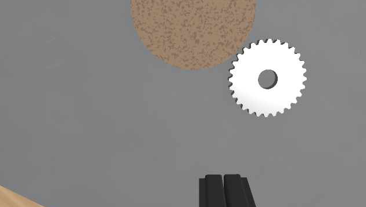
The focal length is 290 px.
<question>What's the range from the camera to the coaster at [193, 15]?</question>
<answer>20.8 centimeters</answer>
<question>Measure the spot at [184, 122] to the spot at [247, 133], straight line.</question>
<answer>5.2 centimeters</answer>
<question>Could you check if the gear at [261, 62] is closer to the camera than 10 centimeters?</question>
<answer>No</answer>
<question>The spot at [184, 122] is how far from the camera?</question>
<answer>23.0 centimeters</answer>
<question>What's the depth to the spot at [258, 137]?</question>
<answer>23.1 centimeters</answer>
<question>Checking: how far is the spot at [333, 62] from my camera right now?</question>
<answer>21.7 centimeters</answer>
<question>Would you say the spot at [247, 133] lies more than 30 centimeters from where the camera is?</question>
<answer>No</answer>
